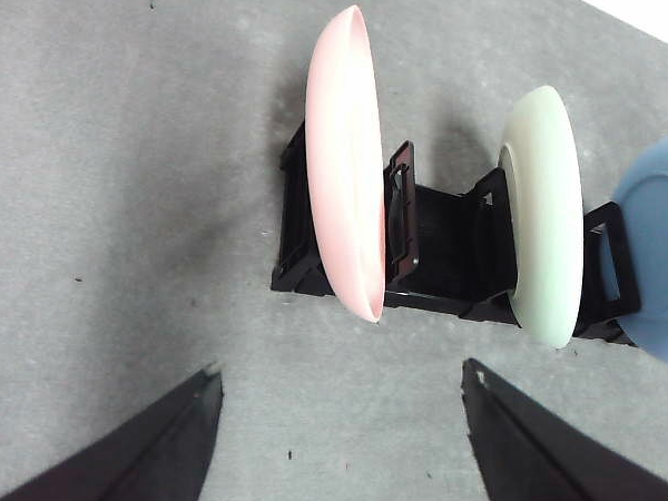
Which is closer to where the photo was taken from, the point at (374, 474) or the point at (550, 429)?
The point at (550, 429).
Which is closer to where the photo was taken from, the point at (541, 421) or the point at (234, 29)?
The point at (541, 421).
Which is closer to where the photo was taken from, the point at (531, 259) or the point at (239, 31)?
The point at (531, 259).
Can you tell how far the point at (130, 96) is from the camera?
39.2 centimeters.
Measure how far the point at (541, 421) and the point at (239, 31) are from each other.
45.0 centimeters.
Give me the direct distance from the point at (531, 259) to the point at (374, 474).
18.6 centimeters.
